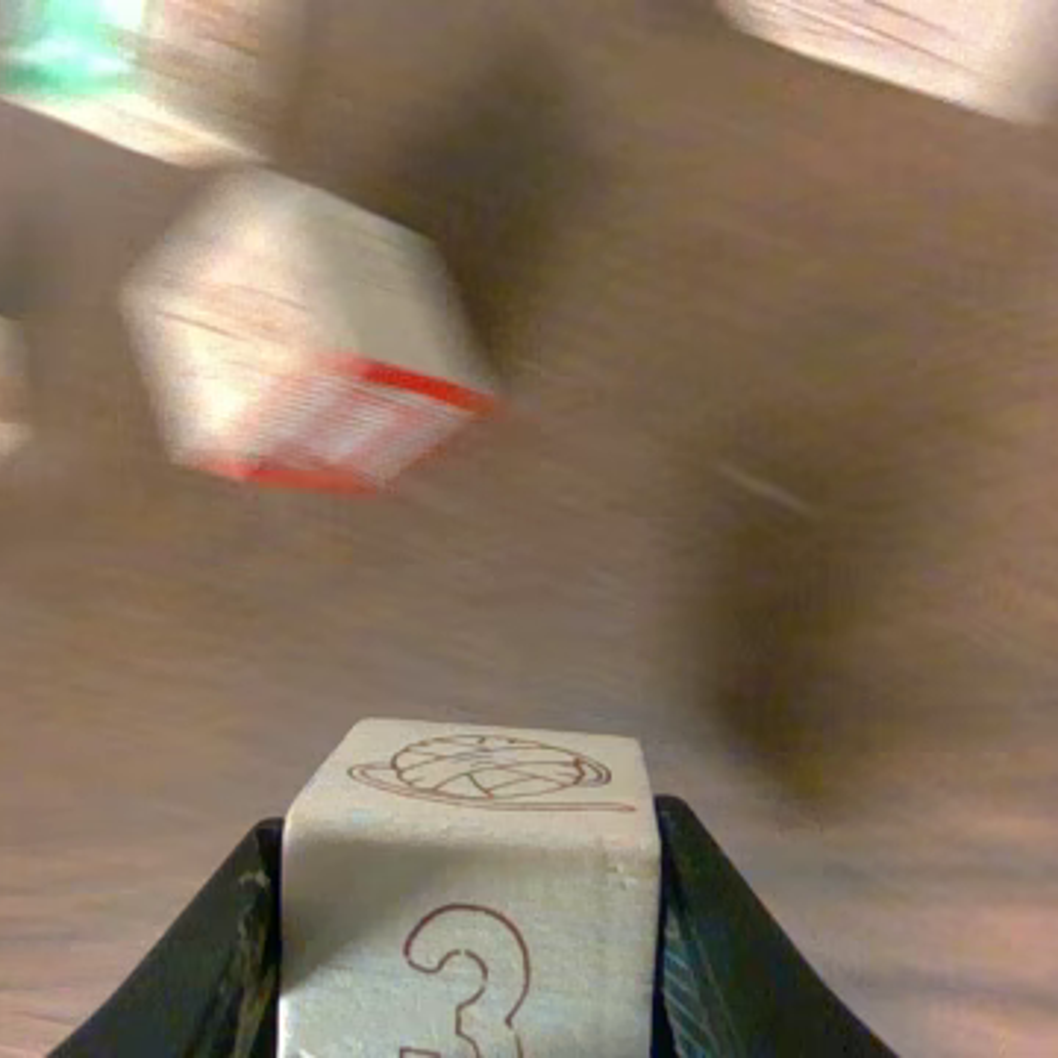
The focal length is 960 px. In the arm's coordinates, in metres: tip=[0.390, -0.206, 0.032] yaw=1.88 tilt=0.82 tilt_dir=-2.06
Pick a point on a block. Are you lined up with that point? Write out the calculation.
Block: at (468, 833)
Going straight down, the gripper lands at: (439, 868)
Offset right in the picture ≈ 0.013 m
Offset up in the picture ≈ 0.007 m
Picture right, in the arm's axes = (cos(yaw), sin(yaw)) = (cos(1.88), sin(1.88)) = (-0.304, 0.953)
Picture up, in the arm's axes = (-sin(yaw), cos(yaw)) = (-0.953, -0.304)
Move = offset right × picture right + offset up × picture up = 0.013 × (-0.304, 0.953) + 0.007 × (-0.953, -0.304) = (-0.011, 0.010) m
New position = tip + move = (0.390, -0.206) + (-0.011, 0.010) = (0.379, -0.196) m
Length of the move = √((-0.011)² + 0.010²) = 0.015 m
Lined up (within 0.02 m)? 0.015 < 0.02, so yes
